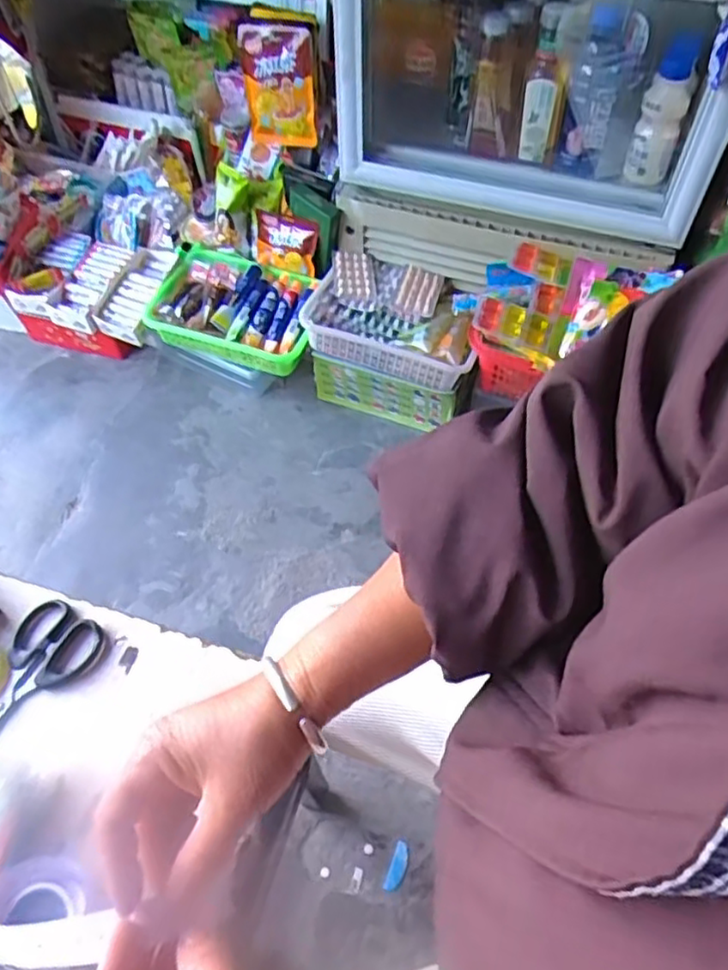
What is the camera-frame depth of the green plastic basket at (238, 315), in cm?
115.8
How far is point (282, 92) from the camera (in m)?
1.07
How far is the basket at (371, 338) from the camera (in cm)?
110.2
